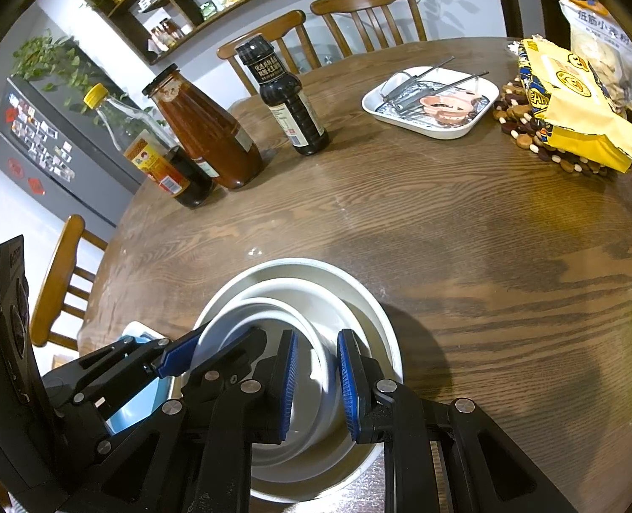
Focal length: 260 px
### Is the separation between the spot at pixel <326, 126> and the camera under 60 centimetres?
Yes.

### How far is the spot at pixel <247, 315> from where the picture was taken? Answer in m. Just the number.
0.140

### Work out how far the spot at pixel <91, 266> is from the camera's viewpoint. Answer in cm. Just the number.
144.0

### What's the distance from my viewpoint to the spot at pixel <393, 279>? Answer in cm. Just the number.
18.6

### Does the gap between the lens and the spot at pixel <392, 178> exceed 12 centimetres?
Yes.

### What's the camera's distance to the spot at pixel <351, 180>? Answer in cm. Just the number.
25.3

